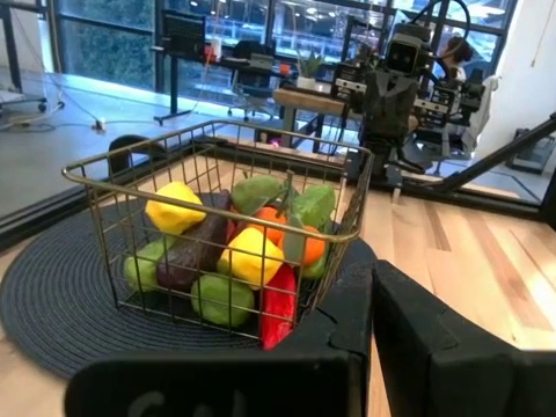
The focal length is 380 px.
Q1. Looking at the picture, what's the actual width of the produce at (217, 285)?
A1. about 0.052m

Q2. The eggplant at (194, 256) — depth?
A2. about 0.329m

Q3. Say which is nearer to the lens: the red pepper at (278, 301) or the basket.
A3. the red pepper

